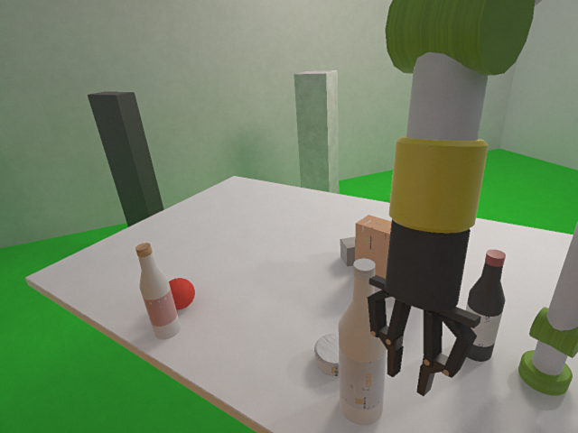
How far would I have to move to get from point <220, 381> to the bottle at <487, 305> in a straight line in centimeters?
Roughly 52 centimeters.
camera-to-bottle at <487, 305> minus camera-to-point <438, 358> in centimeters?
Roughly 37 centimeters.
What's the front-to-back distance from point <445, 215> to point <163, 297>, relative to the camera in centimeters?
Roughly 55 centimeters.
